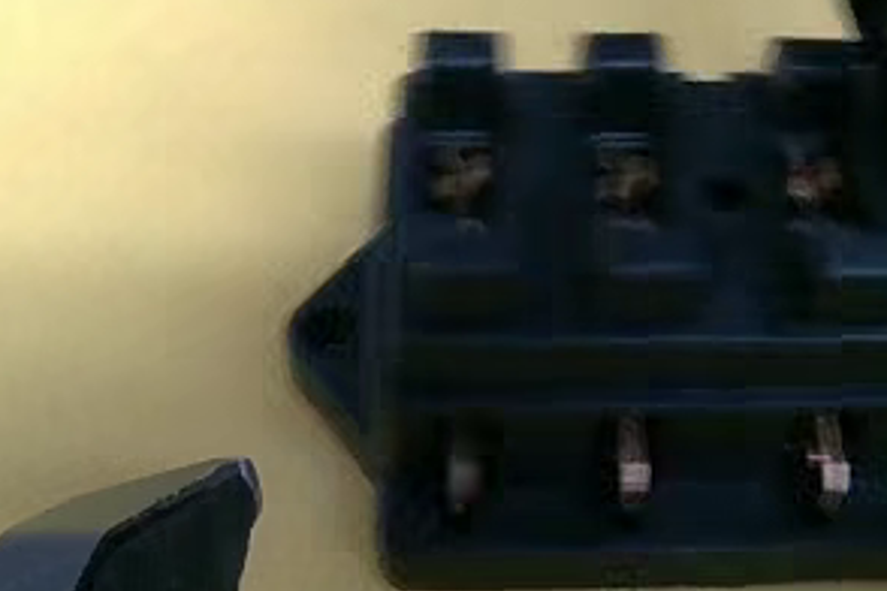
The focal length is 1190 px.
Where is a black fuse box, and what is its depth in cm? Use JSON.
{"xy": [662, 330], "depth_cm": 10.3}
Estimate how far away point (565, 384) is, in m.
0.107
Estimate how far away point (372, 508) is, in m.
0.126
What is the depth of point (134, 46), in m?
0.163
